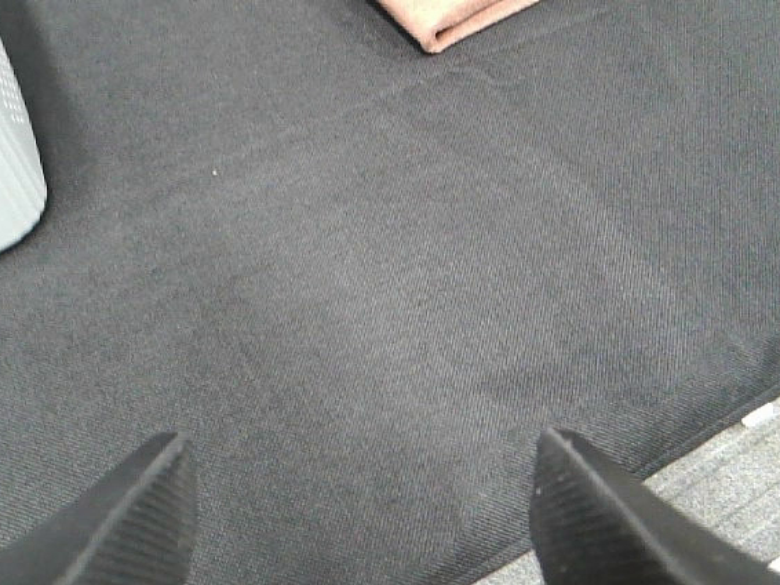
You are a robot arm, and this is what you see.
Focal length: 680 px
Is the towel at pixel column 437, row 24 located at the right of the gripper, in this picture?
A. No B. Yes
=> B. Yes
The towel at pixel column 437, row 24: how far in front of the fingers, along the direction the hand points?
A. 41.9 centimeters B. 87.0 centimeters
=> A. 41.9 centimeters
